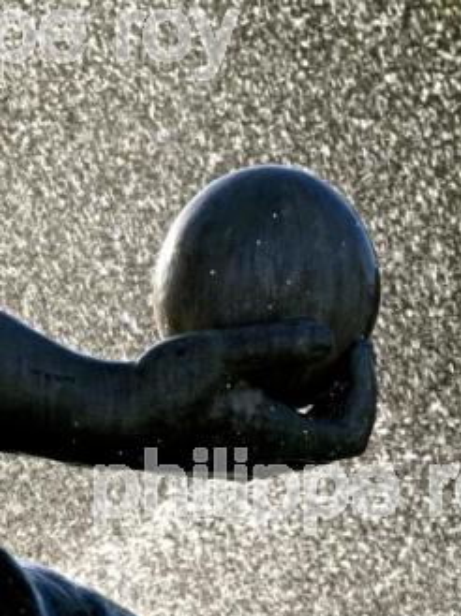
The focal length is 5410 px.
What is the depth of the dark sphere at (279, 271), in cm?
581.2
